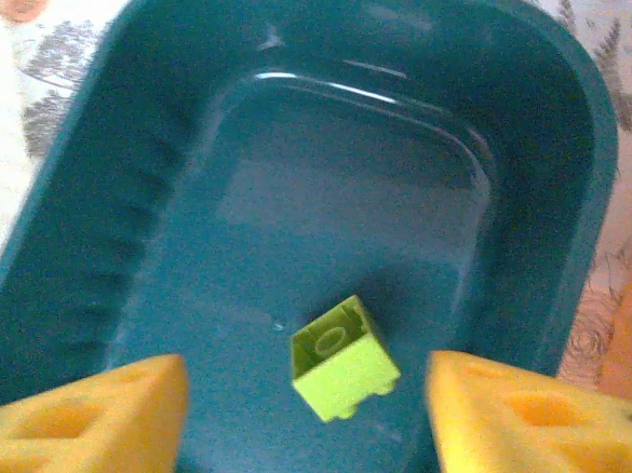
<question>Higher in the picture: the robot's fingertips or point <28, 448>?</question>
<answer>The robot's fingertips.</answer>
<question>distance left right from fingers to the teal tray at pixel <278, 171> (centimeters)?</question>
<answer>Left 1.1 cm.</answer>
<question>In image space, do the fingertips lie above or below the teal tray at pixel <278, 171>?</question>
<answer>Below.</answer>
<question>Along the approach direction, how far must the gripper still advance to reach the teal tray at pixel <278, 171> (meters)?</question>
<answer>0.111 m.</answer>
